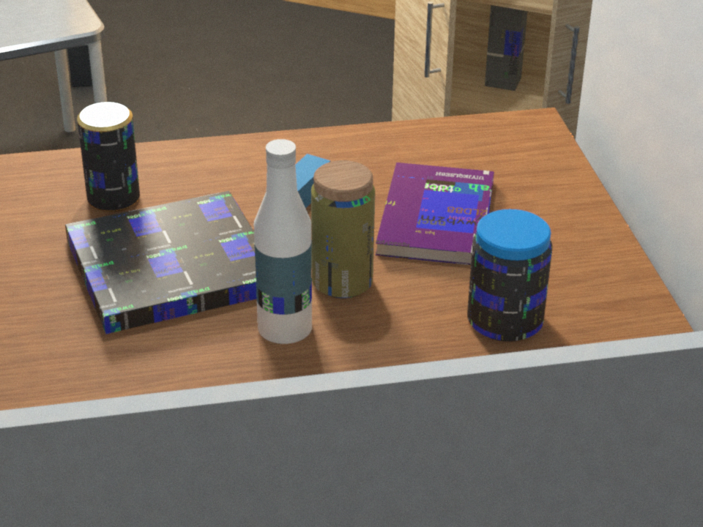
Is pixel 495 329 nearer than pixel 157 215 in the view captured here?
Yes

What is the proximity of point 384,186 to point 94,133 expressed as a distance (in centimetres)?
37.2

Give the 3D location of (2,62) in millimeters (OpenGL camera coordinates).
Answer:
(-985, 567, -3856)

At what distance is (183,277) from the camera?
1541mm

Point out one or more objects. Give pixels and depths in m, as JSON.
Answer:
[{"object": "box", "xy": [165, 260], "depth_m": 1.566}]

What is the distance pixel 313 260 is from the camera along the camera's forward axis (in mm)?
1542

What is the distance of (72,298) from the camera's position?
1.547 m

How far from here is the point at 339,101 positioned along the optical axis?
369.6 cm

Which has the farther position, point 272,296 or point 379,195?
point 379,195

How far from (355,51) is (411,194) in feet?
7.536

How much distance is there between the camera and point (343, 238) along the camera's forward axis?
1498 millimetres

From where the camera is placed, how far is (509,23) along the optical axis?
3077 millimetres

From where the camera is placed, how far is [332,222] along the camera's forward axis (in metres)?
1.488

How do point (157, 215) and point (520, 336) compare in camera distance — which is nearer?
point (520, 336)

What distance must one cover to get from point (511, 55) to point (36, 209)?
166.5cm

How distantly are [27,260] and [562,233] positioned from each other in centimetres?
64.0

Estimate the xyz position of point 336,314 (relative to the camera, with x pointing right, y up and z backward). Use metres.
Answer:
(-0.017, -0.057, -1.529)

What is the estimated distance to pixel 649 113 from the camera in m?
1.682
